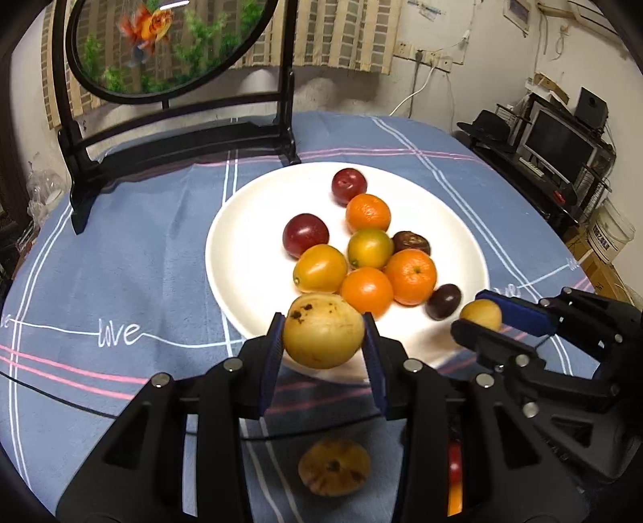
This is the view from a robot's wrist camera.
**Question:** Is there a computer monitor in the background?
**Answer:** Yes, a monitor sits on a black desk at the right.

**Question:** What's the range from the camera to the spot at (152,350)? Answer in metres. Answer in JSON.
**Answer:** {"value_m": 0.137}

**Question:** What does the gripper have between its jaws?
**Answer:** A speckled, pale yellow round fruit

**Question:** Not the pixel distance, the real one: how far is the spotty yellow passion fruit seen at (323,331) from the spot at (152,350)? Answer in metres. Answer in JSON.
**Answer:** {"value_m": 0.135}

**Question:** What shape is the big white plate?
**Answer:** Round

